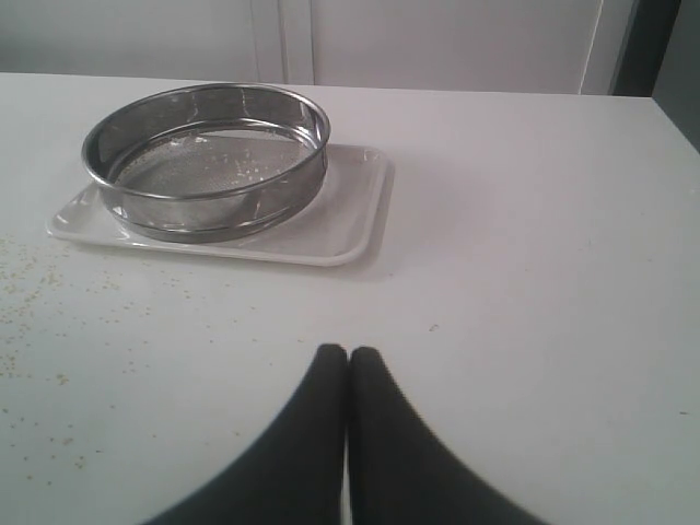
Input: Along the optical axis, what's the offset from the spot at (436, 131) to the spot at (330, 23)? Answer in cm. Format: JSON
Output: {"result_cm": 28.7}
Input: Can you tell if the sieve at (209, 209) is more than 100 cm away from the camera? Format: JSON
Output: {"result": false}
